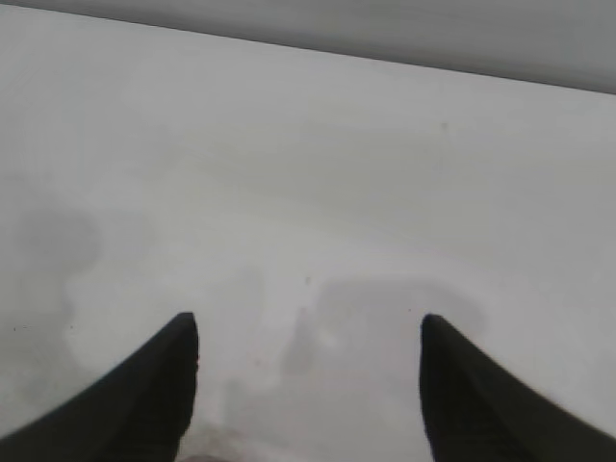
[INFO] point (232, 105) observed depth (m): 0.341
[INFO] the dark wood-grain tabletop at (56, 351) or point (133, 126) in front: No dark wood-grain tabletop visible.
[INFO] tabletop (x, y): (385, 317)
[INFO] point (404, 313) to point (235, 107) straight line (m): 0.179
